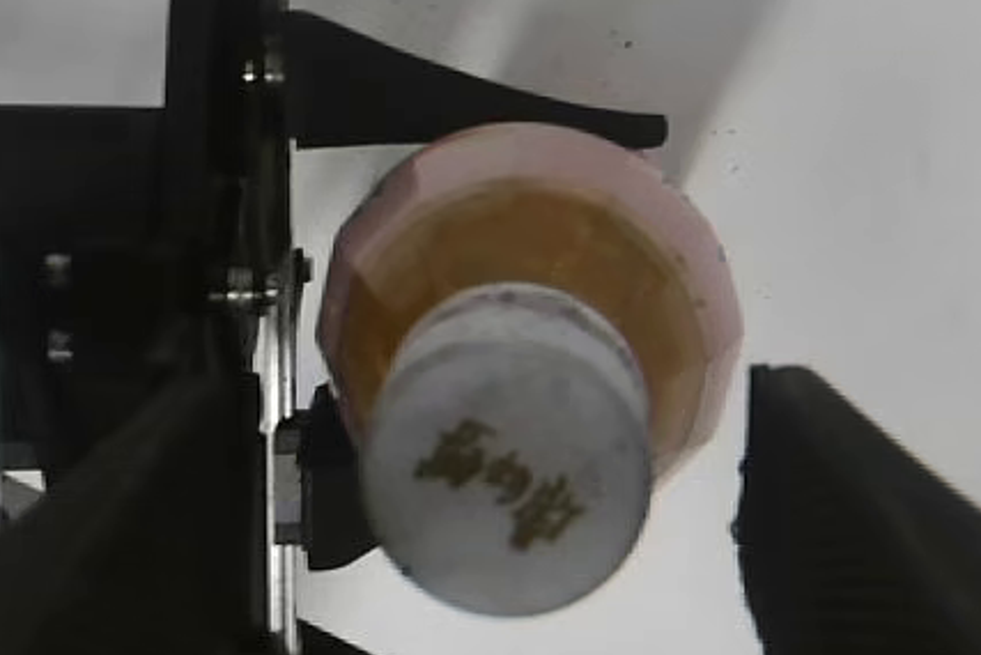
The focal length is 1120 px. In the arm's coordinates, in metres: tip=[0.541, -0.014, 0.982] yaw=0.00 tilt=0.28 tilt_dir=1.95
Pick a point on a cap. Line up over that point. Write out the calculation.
Cap: pixel (511, 483)
Spot straight below the gripper: (491, 457)
Offset right in the picture ~ 0.003 m
Offset up in the picture ~ 0.005 m (as if seen from straight overhead; perspective puts the point's pixel below the landing spot)
Picture right, in the arm's axes = (cos(yaw), sin(yaw)) = (cos(0.00), sin(0.00)) = (1.000, 0.000)
Picture up, in the arm's axes = (-sin(yaw), cos(yaw)) = (0.000, 1.000)
Move = offset right * picture right + offset up * picture up = 0.003 * (1.000, 0.000) + 0.005 * (0.000, 1.000) = (0.003, 0.005) m
Target = tip + move = (0.541, -0.014) + (0.003, 0.005) = (0.544, -0.009) m
Length of the move = sqrt(0.003**2 + 0.005**2) = 0.006 m
Lined up before moving (within 0.02 m)? 0.006 < 0.02, so yes
